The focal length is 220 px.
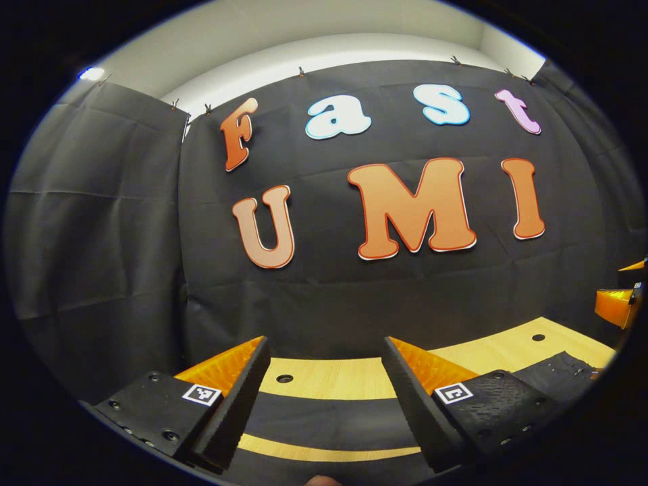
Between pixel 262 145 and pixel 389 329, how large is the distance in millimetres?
838

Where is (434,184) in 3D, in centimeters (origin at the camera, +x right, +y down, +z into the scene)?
(33.2, -20.2, 57.0)

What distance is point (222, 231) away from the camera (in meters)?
0.741

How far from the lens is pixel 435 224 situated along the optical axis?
0.581 meters

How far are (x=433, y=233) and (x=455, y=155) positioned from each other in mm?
302

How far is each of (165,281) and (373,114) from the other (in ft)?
3.359

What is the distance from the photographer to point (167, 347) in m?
0.572

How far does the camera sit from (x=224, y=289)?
29.03 inches

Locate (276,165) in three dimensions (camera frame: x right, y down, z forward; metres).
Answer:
(-0.160, -0.300, 0.675)

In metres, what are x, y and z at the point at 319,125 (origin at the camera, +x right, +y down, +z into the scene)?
(-0.015, -0.454, 0.633)

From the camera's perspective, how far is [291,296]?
683 millimetres

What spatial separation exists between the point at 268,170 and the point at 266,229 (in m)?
0.233

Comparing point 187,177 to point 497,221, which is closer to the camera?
point 497,221

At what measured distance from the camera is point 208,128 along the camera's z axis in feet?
2.473

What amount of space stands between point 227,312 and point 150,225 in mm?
502

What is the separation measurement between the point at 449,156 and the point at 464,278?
1.468 feet

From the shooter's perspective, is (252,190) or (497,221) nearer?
(497,221)

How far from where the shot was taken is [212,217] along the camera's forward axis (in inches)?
29.32

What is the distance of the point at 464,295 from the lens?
0.587 m

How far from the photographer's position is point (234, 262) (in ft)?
2.416
